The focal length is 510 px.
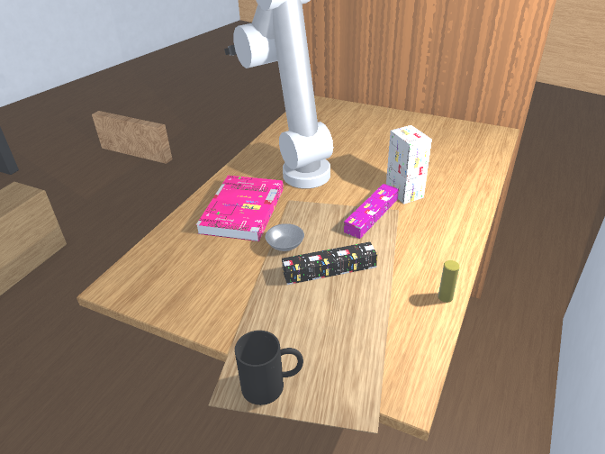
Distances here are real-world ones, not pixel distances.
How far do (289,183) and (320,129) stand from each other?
0.17 metres

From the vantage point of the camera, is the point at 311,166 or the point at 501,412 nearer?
the point at 311,166

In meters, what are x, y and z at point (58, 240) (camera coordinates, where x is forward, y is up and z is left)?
(2.380, -0.065, 1.134)

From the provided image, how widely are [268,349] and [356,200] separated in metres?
0.57

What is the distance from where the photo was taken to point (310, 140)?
1.32 metres

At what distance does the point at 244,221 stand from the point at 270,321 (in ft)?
1.01

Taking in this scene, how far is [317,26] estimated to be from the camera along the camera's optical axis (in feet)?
5.62

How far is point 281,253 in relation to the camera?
1.17 meters

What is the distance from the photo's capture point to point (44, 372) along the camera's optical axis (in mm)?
1853

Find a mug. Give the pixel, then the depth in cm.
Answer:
(266, 376), 81.5 cm

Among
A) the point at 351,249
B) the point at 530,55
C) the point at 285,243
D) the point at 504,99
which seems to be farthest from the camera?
the point at 504,99

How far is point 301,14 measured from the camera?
3.963 feet

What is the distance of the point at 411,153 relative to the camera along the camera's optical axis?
1.22 metres

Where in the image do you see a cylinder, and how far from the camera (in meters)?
[448, 281], 0.998 meters

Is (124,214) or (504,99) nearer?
(504,99)

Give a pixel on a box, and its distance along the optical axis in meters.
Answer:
(371, 211), 1.227 meters

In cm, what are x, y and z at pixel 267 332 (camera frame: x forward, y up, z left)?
(84.9, -17.6, 5.8)

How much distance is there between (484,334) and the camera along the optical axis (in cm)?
192.4

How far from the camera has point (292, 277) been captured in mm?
1076

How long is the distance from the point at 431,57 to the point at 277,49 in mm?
600
